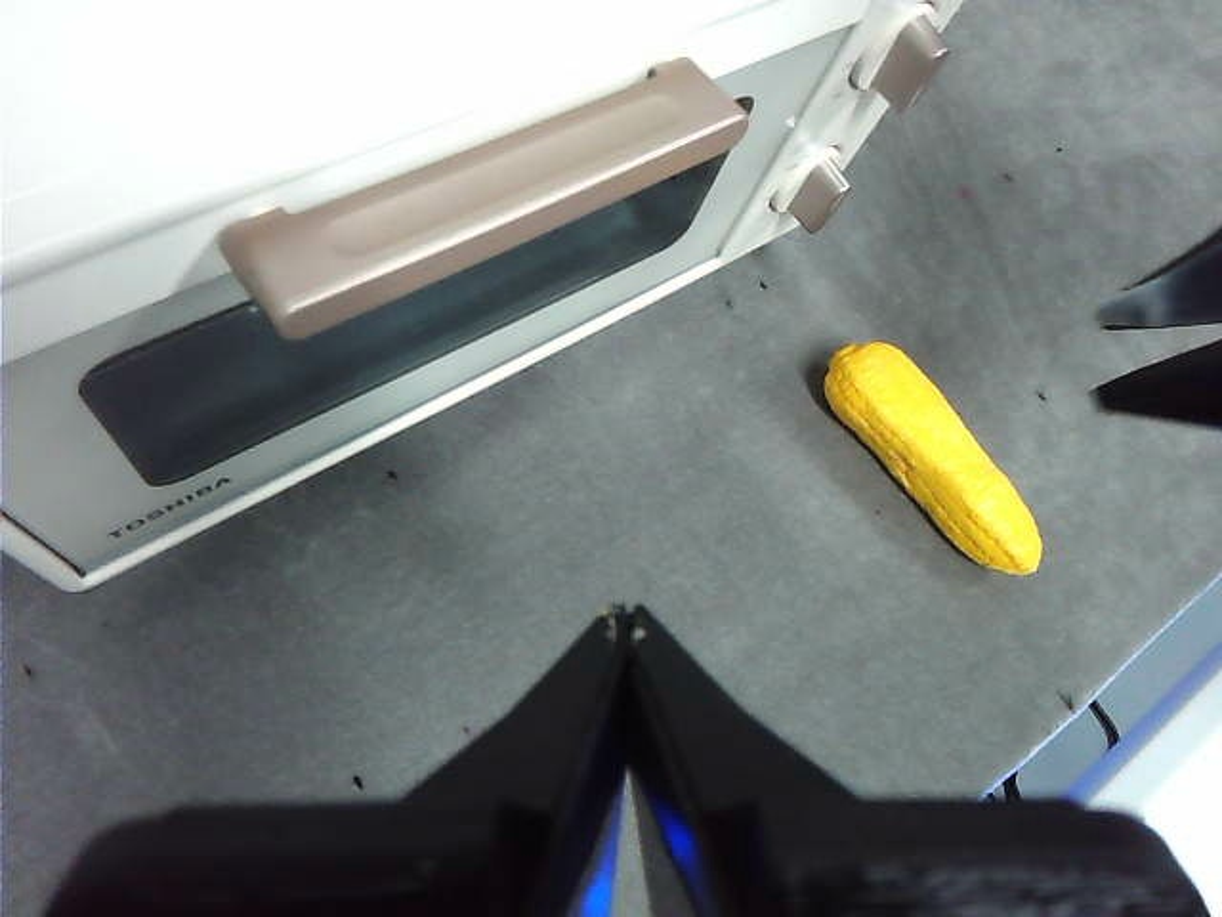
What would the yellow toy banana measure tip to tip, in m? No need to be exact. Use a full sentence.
The length of the yellow toy banana is about 0.14 metres.

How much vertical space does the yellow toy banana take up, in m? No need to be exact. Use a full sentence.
As it sits, the yellow toy banana is 0.03 metres tall.

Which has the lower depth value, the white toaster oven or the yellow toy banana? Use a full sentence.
Depth-wise, of the white toaster oven and the yellow toy banana, the nearer is the white toaster oven.

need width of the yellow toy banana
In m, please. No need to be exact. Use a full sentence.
A grasp on the yellow toy banana requires a jaw opening of about 0.04 metres.

